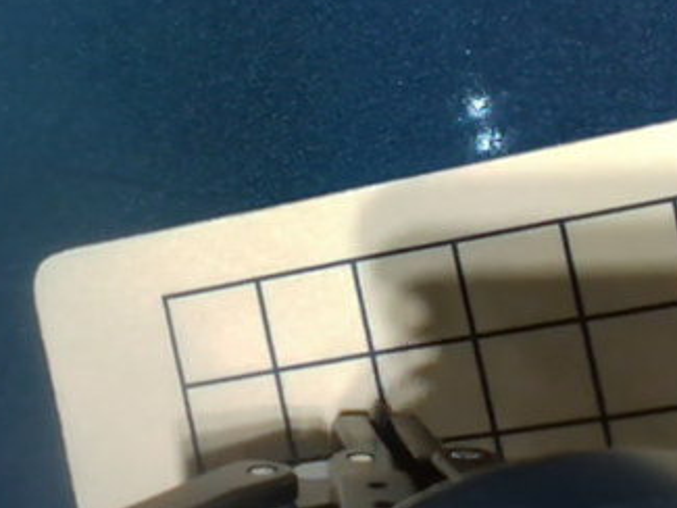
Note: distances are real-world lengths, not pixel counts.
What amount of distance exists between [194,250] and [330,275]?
1.33 inches

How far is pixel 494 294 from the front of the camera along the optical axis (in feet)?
0.733

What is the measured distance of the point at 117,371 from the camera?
0.766ft

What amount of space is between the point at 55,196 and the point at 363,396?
0.301 ft

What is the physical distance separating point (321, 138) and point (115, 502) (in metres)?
0.105

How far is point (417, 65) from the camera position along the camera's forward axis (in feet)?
0.731

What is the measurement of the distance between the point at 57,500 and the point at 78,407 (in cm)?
2.5

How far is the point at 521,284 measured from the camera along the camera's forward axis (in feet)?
0.731

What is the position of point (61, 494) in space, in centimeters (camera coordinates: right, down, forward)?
(-7.1, 6.2, 23.8)

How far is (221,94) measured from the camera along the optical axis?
0.227m

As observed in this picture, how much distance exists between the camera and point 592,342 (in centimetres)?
22.2

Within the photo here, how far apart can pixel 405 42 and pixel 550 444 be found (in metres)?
0.098

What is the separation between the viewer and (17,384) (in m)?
0.237

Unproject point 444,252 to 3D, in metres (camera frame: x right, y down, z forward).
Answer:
(0.024, 0.000, 0.224)

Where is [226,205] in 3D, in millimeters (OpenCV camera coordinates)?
(-27, -12, 229)

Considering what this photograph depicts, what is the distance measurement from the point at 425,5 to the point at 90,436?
0.134 metres

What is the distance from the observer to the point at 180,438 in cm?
23.3

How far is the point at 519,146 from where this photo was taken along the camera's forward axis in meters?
0.222
